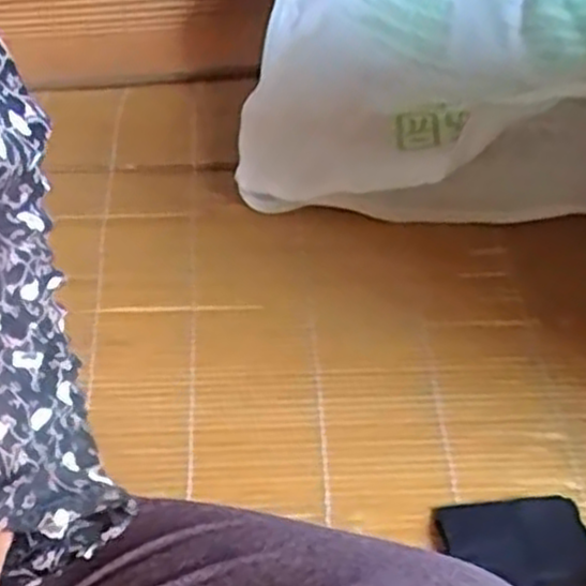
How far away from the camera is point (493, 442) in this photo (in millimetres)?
438

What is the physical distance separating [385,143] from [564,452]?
26.0 cm

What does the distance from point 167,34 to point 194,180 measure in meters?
0.197

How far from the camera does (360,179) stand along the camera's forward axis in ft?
1.877

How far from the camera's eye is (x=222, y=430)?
1.464ft

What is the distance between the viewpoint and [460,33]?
2.289 feet

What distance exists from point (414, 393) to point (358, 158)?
7.62 inches

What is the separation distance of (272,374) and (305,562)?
25.6 cm

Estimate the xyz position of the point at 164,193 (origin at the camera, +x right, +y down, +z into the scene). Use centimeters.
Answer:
(-9.3, -6.9, 58.8)

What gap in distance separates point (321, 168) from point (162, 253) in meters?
0.122

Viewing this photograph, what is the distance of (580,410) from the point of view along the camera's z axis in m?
0.456

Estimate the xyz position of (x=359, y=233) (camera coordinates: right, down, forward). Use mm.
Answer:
(43, -37, 562)

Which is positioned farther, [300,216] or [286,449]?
[300,216]

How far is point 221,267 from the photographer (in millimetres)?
532

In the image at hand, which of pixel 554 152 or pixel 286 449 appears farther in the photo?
pixel 554 152

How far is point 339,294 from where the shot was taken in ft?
1.713

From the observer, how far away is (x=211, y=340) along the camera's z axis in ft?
1.610

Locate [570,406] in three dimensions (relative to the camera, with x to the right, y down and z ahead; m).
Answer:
(0.151, 0.064, 0.458)

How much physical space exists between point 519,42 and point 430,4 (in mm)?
76

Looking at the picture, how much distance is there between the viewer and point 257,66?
656 millimetres
